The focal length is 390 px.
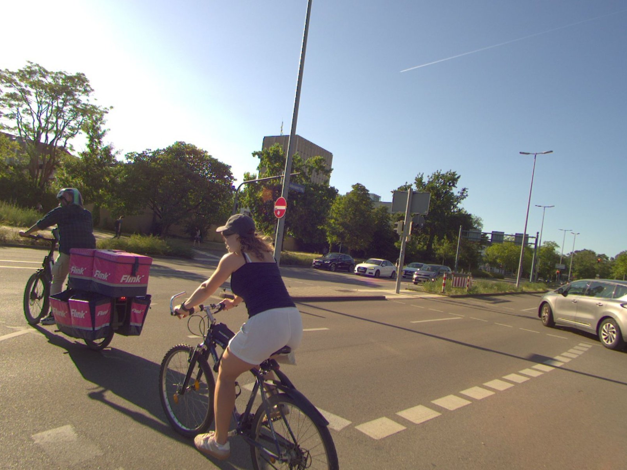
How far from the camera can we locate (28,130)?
4599 cm

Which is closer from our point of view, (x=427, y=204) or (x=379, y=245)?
(x=427, y=204)

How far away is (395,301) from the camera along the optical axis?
14.4 meters

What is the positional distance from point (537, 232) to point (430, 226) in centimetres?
1830

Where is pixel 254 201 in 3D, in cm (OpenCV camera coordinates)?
(-671, -365, 4360)

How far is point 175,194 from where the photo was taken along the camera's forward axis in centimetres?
2762

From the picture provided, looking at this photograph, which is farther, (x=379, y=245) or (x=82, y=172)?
(x=379, y=245)

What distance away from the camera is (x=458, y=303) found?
16.5m

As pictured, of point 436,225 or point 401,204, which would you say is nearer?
point 401,204

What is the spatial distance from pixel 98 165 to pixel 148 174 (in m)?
11.0

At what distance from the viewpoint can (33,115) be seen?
143 feet

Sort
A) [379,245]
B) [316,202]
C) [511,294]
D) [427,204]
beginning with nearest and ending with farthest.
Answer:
[427,204] → [511,294] → [316,202] → [379,245]

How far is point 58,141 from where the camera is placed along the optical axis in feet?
152

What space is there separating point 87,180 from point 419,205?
16137mm

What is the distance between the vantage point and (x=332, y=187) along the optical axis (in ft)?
143

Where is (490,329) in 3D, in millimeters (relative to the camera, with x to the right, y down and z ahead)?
(4795, 2462, 10598)

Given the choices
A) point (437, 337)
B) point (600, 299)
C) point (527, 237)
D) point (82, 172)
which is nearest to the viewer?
point (437, 337)

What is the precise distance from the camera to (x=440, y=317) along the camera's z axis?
11.6 m

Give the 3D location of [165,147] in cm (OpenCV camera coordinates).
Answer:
(-1169, -663, 3039)

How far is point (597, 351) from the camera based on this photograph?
915 centimetres

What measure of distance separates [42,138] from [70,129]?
317 inches

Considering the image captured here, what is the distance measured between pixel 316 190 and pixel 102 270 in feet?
138

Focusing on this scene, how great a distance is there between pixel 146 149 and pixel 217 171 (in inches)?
229
